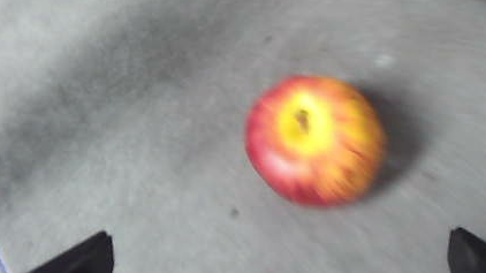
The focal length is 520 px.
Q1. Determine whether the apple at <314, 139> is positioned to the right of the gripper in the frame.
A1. yes

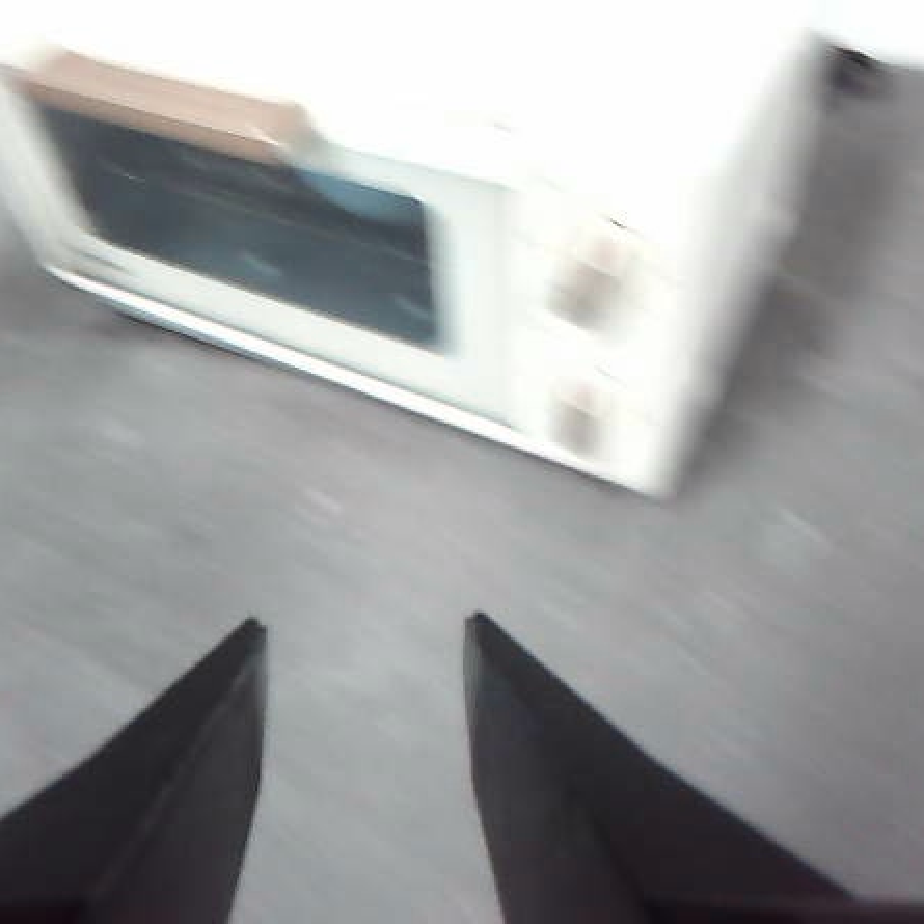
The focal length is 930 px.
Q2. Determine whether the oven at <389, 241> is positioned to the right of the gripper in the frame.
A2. yes

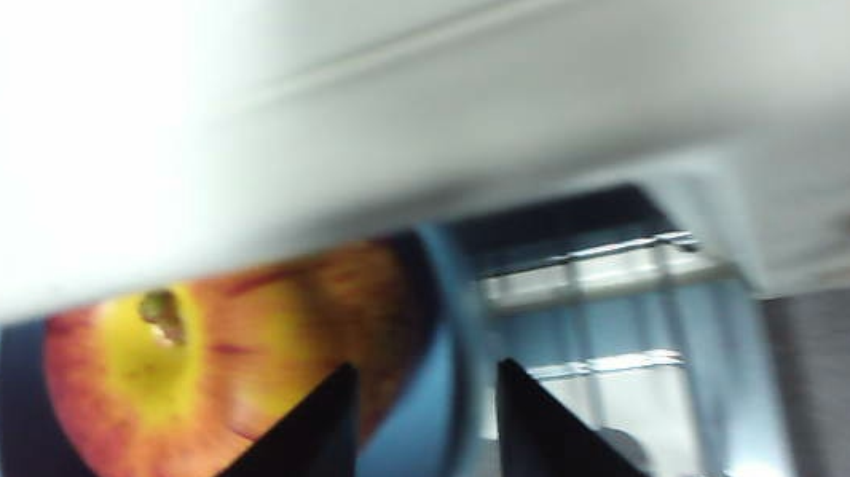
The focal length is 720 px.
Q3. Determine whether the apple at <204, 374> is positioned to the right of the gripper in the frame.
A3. no

